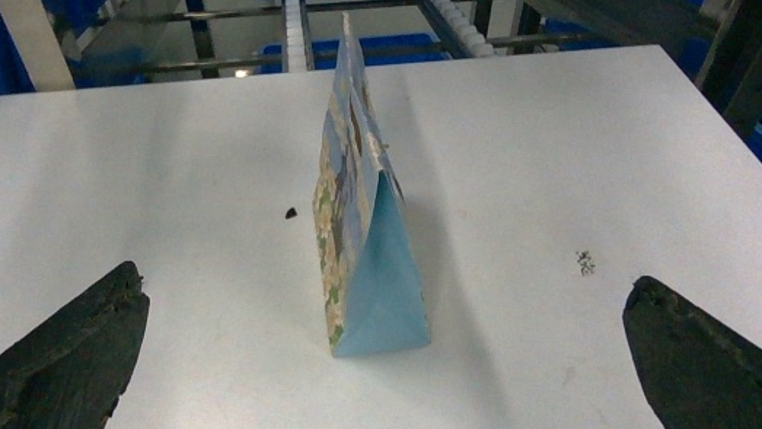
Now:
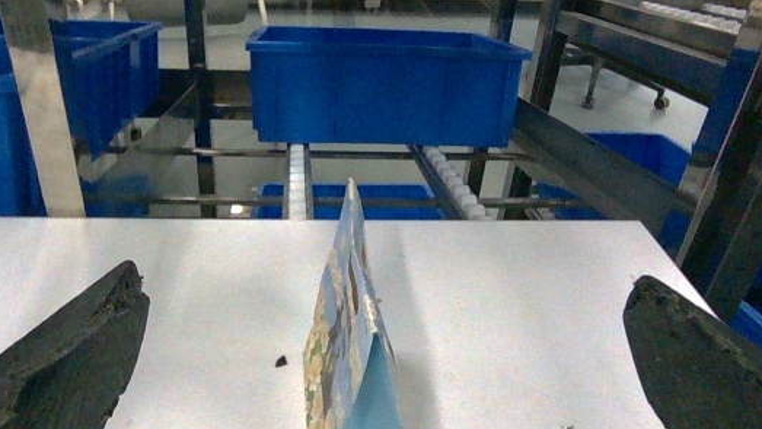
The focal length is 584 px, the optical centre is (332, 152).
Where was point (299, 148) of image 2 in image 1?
[294, 1]
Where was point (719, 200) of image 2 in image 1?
[743, 19]
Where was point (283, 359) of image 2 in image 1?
[292, 211]
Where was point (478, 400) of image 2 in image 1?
[492, 234]
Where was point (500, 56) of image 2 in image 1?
out of view
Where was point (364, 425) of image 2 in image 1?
[377, 264]
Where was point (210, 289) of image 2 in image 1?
[212, 149]
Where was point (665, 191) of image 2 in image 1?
[684, 15]
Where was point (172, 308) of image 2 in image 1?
[177, 171]
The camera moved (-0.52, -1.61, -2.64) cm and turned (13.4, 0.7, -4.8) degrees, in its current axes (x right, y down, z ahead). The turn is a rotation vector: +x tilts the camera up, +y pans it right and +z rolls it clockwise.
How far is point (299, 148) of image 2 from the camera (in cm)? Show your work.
Match in image 1: (294, 1)
Lens distortion: small
With the camera's turn undone = (294, 1) rotated by (-13.4, -0.7, 4.8) degrees = (295, 138)
Disparity in y = 138 - 148 = -10 px
Pixels from centre = 138 - 152 = -14 px
Depth = (focal length * move down - pixels from centre * move ahead) / disparity = (584 * (-1.61) - (-14) * (-2.64)) / (-10) = (-940.24 - 36.96) / (-10) = -977.2 / (-10) = 97.7 cm
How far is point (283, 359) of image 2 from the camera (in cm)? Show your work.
Match in image 1: (292, 211)
Lens distortion: small
With the camera's turn undone = (292, 211) rotated by (-13.4, -0.7, 4.8) degrees = (272, 351)
Disparity in x = 272 - 283 = -11 px
Pixels from centre = 272 - 332 = -60 px
Depth = (focal length * move right - pixels from centre * move ahead) / disparity = (584 * (-0.52) - (-60) * (-2.64)) / (-11) = (-303.68 - 158.4) / (-11) = -462.08 / (-11) = 42.0 cm
